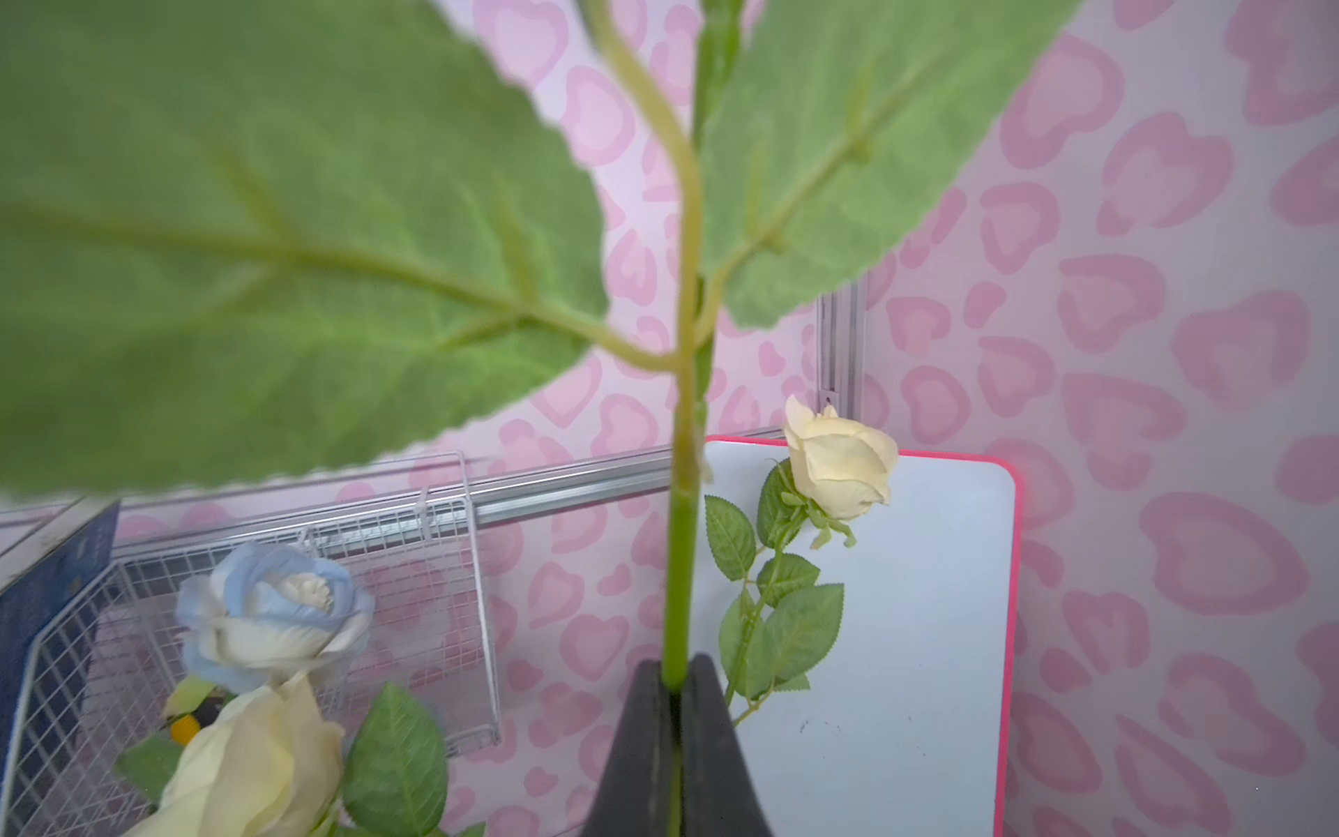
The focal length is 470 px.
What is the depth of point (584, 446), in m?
0.482
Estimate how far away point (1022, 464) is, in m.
0.388
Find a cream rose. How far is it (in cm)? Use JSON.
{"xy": [844, 457], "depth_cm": 28.5}
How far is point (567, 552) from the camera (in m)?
0.476
